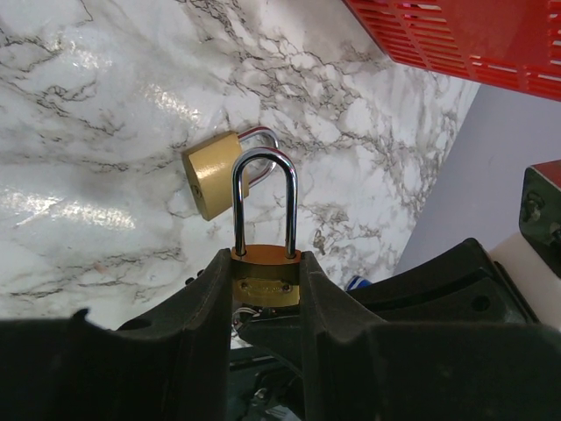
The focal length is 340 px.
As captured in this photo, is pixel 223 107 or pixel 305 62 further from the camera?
pixel 305 62

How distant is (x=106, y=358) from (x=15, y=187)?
0.217 metres

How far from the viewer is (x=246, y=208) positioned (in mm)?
356

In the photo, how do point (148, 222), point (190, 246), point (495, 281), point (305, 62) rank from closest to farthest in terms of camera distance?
1. point (495, 281)
2. point (148, 222)
3. point (190, 246)
4. point (305, 62)

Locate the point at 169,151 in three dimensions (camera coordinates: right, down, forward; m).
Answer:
(-0.090, -0.050, 0.271)

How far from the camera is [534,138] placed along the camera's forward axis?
70.1 centimetres

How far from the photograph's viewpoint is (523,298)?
0.155m

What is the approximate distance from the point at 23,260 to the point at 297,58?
282 millimetres

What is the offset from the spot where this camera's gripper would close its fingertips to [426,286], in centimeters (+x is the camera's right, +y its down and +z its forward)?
(7.6, 1.6, 1.8)

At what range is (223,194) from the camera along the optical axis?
305 mm

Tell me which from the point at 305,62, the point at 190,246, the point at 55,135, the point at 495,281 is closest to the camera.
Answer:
the point at 495,281

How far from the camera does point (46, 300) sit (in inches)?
9.60

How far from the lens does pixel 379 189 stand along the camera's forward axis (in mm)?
563

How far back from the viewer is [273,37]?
0.303m

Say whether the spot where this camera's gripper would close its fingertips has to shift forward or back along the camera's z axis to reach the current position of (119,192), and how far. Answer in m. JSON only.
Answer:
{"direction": "forward", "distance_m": 0.105}

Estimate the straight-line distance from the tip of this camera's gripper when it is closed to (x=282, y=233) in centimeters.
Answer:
26.8

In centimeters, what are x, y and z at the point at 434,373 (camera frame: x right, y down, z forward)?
(1.4, 1.4, 3.1)

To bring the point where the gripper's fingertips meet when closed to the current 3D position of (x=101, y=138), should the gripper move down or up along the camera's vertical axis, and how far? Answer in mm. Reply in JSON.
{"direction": "up", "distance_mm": 71}

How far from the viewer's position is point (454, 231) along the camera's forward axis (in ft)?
2.434

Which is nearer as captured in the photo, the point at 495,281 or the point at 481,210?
the point at 495,281

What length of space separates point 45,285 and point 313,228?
1.004 ft

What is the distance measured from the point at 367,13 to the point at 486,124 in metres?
0.555

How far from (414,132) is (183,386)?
59.8cm

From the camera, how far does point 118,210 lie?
10.19 inches

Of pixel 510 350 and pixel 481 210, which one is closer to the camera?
pixel 510 350

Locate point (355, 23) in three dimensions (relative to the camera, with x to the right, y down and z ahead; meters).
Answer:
(0.080, -0.211, 0.375)

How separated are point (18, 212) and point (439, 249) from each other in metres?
0.745
